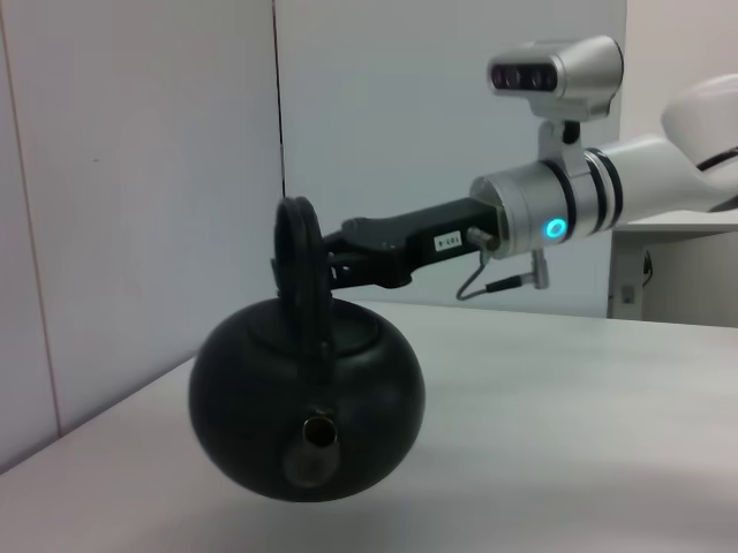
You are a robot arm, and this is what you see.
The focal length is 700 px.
<question>The surface at (610, 290) is it farther from camera than the pale wall at (137, 173)? Answer in JSON.</question>
<answer>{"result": true}</answer>
<question>Relative to the camera, is the surface at (306, 77) farther off than the teapot at (305, 402)? Answer in JSON.</question>
<answer>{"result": true}</answer>
<question>In the actual world, the pale wall at (137, 173) is how far from the teapot at (305, 402) (centimetres)? Answer in JSON.</question>
<answer>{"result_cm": 38.1}</answer>
<question>Quick one: the surface at (537, 194) or the surface at (319, 220), which is farther out from the camera? Answer in JSON.</question>
<answer>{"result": "surface at (319, 220)"}</answer>
